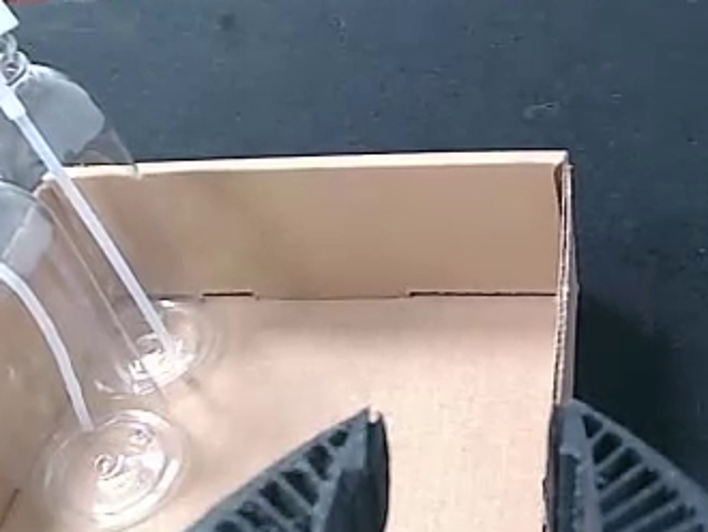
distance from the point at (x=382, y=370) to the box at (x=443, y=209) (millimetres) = 58
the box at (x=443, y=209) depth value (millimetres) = 308
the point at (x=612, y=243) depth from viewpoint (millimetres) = 340
